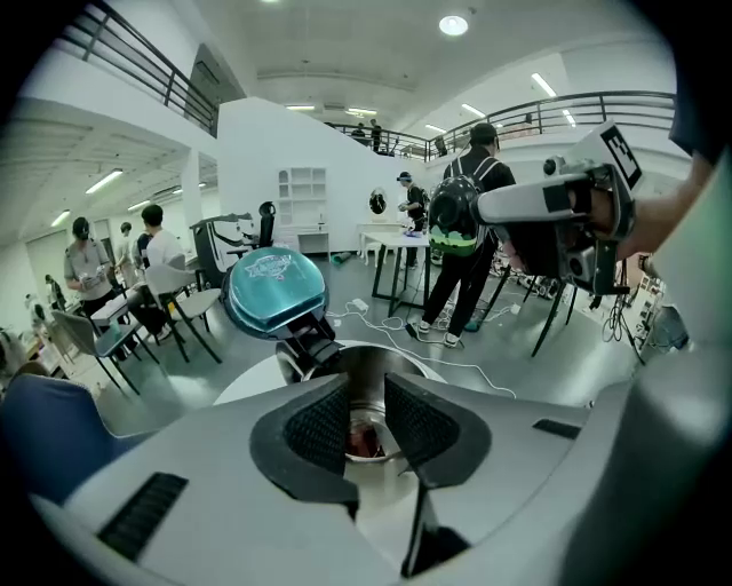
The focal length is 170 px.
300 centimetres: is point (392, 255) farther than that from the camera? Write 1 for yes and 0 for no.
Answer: 1
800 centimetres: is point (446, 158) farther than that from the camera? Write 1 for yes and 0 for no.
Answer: 0
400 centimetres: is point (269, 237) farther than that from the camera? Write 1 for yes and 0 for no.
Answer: 0
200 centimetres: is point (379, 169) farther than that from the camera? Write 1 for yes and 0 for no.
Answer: 1
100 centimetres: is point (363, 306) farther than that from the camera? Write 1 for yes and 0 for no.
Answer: 1
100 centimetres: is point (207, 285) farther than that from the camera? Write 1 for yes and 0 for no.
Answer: 1
